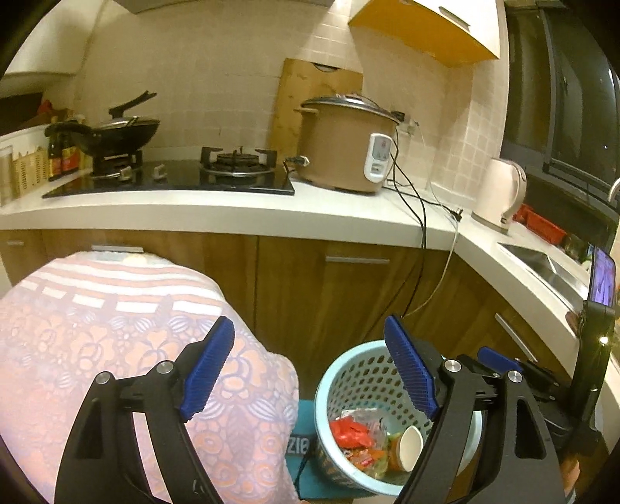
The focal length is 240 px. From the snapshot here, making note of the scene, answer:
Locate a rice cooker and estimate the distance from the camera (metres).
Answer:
[344,143], 0.507 metres

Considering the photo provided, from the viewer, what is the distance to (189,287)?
1.063 ft

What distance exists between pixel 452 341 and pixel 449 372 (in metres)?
0.541

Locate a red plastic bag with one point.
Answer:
(348, 430)

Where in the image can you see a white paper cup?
(410,445)

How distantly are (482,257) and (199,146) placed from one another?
0.983 meters

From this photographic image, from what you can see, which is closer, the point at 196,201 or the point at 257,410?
the point at 257,410

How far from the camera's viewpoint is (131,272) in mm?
324

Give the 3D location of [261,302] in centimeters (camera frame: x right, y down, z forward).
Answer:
(-10.4, 9.6, 49.7)

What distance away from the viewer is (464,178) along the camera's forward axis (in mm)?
837

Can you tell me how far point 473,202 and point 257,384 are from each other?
3.557 feet

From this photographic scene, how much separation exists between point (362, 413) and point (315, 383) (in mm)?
306

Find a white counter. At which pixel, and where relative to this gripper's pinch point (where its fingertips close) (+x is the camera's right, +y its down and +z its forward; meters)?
(232, 211), offset (-0.127, -0.110, 0.242)

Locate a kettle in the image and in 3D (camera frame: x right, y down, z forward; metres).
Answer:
[500, 193], at (0.611, -0.205, 0.567)

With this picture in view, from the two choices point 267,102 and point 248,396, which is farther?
point 267,102

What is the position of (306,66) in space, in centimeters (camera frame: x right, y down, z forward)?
(-1.3, -72.4, 69.0)

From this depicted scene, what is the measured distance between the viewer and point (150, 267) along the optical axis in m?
0.346

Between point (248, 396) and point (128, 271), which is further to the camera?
point (128, 271)

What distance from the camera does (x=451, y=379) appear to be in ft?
0.211

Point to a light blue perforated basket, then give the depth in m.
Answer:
[341, 368], 0.324 m

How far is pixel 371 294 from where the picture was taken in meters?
0.537

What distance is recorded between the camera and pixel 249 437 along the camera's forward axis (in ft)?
0.572

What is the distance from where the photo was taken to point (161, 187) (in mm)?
401
